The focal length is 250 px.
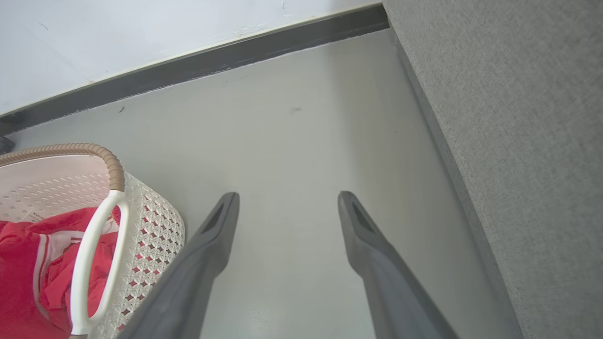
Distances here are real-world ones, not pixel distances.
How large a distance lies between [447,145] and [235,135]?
0.994 feet

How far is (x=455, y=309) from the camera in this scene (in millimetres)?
250

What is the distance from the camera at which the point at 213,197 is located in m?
0.37

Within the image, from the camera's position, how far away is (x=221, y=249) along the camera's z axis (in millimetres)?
84

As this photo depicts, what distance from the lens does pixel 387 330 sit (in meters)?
0.06

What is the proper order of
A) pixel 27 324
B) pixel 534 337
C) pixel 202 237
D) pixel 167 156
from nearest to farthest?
pixel 202 237, pixel 534 337, pixel 27 324, pixel 167 156

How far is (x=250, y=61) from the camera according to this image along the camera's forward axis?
18.54 inches

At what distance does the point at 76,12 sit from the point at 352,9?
42.0 cm

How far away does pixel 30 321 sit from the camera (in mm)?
249

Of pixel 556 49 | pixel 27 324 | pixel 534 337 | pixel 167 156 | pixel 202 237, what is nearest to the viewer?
pixel 202 237

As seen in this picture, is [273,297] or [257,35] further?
[257,35]

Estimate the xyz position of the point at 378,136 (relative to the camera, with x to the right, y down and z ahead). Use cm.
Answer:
(10.8, -4.6, 35.7)

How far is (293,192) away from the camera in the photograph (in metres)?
0.35

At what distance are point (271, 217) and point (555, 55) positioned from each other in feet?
0.98

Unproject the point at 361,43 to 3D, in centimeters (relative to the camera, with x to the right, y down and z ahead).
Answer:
(10.1, -21.2, 44.0)

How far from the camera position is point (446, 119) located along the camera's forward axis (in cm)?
21.1

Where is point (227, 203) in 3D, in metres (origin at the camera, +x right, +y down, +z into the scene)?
(-0.029, 0.013, 0.098)

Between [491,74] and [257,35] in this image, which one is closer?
[491,74]

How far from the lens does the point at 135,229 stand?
0.23 meters

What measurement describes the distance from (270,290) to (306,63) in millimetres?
366

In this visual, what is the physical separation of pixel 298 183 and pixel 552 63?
10.82 inches

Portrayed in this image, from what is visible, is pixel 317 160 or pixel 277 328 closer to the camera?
pixel 277 328

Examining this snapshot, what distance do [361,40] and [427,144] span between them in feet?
0.73
